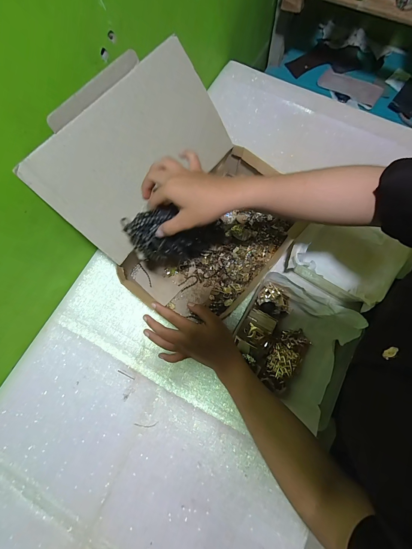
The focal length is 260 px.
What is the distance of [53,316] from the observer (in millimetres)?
536

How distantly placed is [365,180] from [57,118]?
39.4 centimetres

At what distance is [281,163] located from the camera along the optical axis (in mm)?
643

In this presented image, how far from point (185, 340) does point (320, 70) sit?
95.7 cm

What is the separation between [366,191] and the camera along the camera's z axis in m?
0.313

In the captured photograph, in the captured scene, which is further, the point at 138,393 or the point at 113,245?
the point at 138,393

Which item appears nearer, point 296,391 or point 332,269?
point 296,391

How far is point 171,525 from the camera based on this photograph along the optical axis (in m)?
0.440

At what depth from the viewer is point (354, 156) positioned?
627 millimetres

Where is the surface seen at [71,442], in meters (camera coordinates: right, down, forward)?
(-0.243, 0.304, 0.477)

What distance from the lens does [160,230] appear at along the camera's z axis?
13.98 inches

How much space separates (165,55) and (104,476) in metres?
0.690

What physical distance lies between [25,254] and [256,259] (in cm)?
40.1

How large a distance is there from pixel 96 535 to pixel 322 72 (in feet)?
4.187

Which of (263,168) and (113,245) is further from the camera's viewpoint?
(263,168)

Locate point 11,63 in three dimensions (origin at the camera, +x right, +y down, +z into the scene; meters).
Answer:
(-0.275, -0.298, 0.372)

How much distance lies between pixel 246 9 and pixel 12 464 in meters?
1.180

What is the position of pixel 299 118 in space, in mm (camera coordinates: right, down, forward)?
(227, -378, 639)

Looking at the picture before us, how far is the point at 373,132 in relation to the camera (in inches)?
24.00

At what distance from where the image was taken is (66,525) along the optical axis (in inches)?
17.46

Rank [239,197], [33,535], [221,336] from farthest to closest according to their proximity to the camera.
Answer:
[33,535] > [221,336] > [239,197]

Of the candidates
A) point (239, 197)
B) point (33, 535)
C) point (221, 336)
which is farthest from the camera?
point (33, 535)

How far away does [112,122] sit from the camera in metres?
0.378
